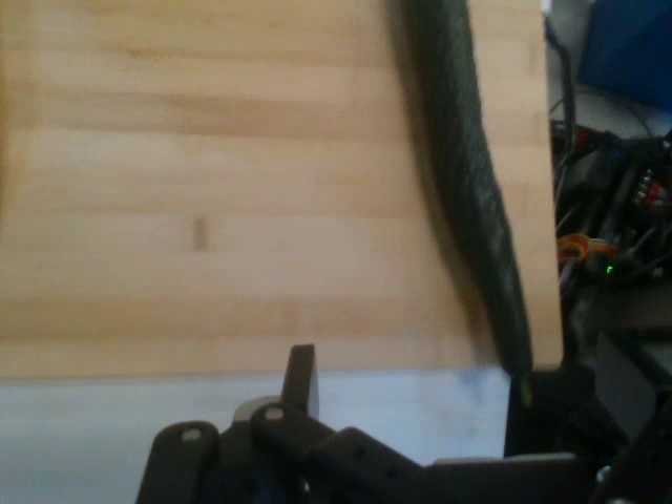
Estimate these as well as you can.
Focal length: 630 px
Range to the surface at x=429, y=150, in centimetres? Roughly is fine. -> 41 centimetres.
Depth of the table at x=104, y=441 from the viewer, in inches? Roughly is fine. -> 14 inches.
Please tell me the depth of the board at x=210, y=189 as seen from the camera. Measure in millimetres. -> 380 millimetres.
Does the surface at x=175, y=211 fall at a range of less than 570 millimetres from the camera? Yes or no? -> Yes.
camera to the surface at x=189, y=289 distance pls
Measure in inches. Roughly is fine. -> 15 inches.
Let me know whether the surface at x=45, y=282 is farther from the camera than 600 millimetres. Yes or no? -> No.
